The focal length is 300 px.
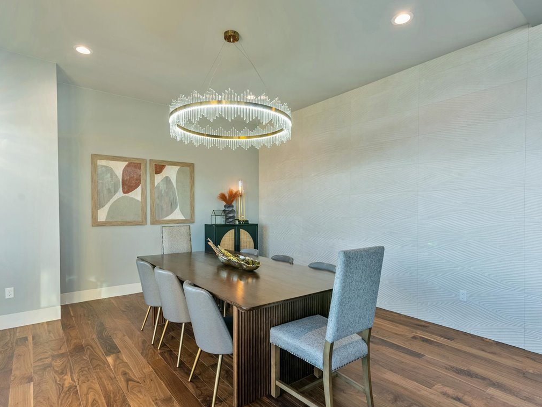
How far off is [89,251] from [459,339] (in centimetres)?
451

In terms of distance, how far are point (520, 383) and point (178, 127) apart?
3485 millimetres

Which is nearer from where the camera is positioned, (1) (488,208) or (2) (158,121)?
(1) (488,208)

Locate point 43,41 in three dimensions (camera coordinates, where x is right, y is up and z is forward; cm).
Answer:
(-222, 158, 286)

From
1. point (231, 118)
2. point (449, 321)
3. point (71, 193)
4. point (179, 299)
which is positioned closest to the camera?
point (179, 299)

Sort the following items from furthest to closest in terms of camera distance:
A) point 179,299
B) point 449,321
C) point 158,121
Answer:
1. point 158,121
2. point 449,321
3. point 179,299

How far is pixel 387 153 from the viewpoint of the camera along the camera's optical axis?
385cm

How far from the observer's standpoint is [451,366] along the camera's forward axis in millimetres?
2445

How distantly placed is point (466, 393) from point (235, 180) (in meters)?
4.43

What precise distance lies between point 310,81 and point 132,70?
219 centimetres

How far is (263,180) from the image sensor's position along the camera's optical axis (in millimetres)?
5854

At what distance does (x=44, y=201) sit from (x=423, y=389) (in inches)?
158

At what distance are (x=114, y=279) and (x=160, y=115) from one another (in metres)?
2.58

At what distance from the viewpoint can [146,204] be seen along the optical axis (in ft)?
14.9

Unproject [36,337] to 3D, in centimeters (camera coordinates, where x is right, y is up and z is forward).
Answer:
(-230, -131, 284)

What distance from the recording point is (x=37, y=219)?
127 inches

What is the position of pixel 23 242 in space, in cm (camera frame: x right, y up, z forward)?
(-268, -42, 314)

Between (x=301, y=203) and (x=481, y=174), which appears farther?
(x=301, y=203)

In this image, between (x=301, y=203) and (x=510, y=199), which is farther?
(x=301, y=203)

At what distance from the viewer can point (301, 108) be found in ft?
16.7

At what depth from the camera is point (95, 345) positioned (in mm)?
2689

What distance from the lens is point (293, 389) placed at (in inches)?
75.0

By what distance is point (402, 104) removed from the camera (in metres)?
3.71
